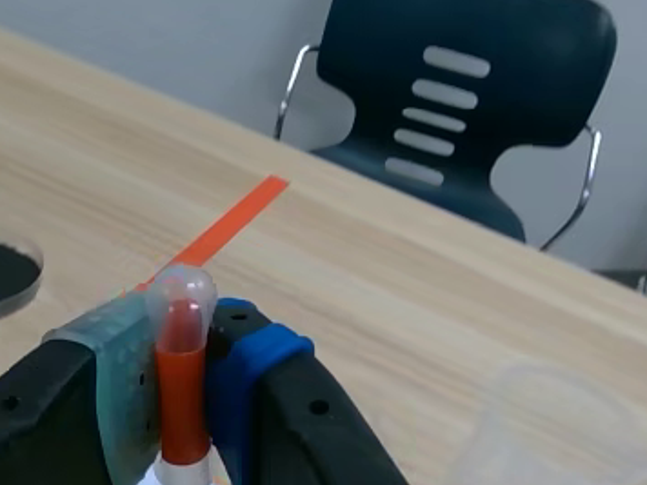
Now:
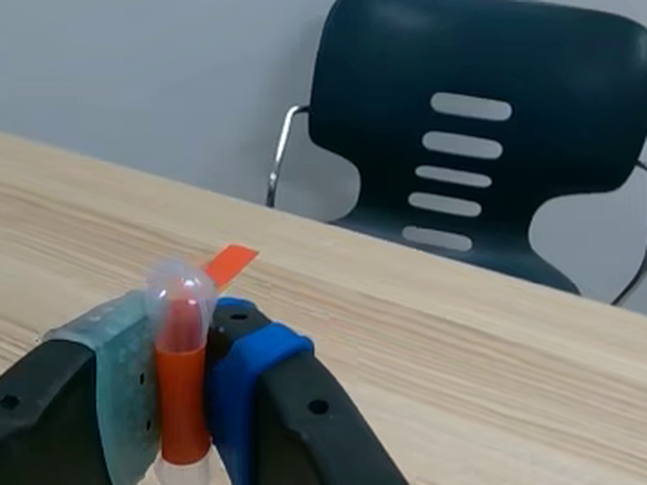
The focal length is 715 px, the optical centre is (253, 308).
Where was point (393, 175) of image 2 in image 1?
[383, 112]
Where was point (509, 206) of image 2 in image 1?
[477, 151]
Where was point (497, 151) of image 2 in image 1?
[473, 103]
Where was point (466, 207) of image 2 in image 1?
[441, 147]
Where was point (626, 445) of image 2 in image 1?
[509, 327]
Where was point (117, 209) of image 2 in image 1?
[191, 141]
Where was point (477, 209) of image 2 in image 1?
[450, 149]
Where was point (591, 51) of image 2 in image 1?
[560, 27]
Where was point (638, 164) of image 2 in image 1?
[586, 126]
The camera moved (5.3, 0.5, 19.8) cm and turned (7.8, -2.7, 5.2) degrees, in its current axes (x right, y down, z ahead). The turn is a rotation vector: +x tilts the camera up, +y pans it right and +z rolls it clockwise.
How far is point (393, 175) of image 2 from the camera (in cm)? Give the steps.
Same point in image 1: (383, 112)
Lens distortion: small
Without the rotation = (383, 112) rotated by (-7.8, 2.7, -5.2) degrees = (400, 200)
Disparity in y = 200 − 175 = 25 px
Pixels from centre = 200 − 308 = -108 px
Depth = (focal length × move down − pixels from centre × move ahead) / disparity = (715 × 0.5 − (-108) × 19.8) / 25 = (357.5 − (-2138.4)) / 25 = 2495.9 / 25 = 99.8 cm
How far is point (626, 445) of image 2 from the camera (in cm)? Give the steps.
Same point in image 1: (509, 327)
Lens distortion: small
Without the rotation = (509, 327) rotated by (-7.8, 2.7, -5.2) degrees = (556, 401)
Disparity in x = 556 − 626 = -70 px
Pixels from centre = 556 − 253 = 303 px
Depth = (focal length × move right − pixels from centre × move ahead) / disparity = (715 × 5.3 − 303 × 19.8) / (-70) = (3789.5 − 5999.4) / (-70) = -2209.9 / (-70) = 31.6 cm
